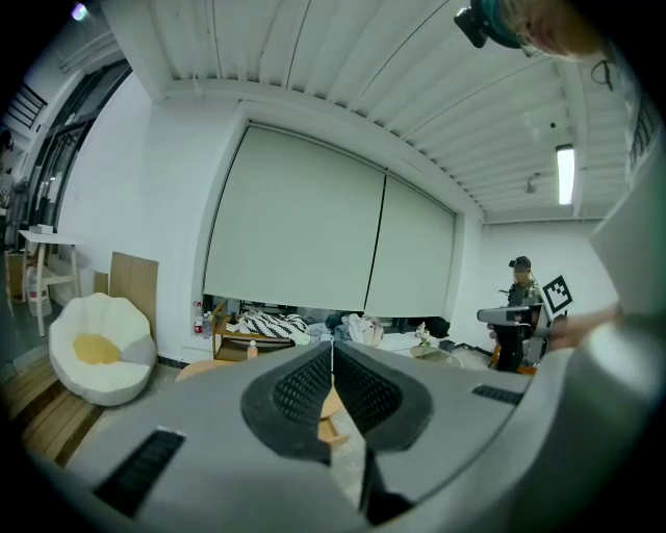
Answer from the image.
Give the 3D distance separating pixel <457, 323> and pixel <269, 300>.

The real-world distance between pixel <457, 323> and pixel <269, 300> is approximately 325.4 cm.

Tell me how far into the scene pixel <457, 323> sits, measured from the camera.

Pixel <457, 323> has a depth from the camera of 245.9 cm.

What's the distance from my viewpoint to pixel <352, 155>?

Seen from the camera, pixel <352, 155> lies at a depth of 169.3 cm.

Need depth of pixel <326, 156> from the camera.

The camera is separated from pixel <326, 156> by 159.6 cm.

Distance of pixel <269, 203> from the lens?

The distance between the lens and pixel <269, 203> is 143.2 cm.

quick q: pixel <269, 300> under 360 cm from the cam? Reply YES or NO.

YES.

